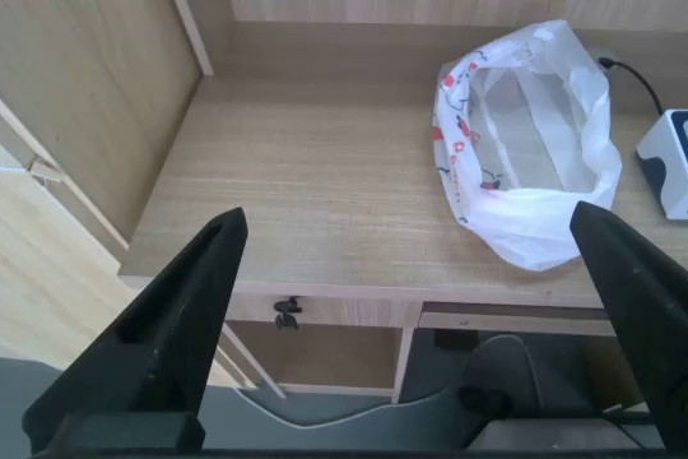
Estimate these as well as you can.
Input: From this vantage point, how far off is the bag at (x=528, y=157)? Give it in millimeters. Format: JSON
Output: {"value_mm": 524}
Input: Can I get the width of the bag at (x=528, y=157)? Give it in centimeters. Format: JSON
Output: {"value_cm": 20.8}
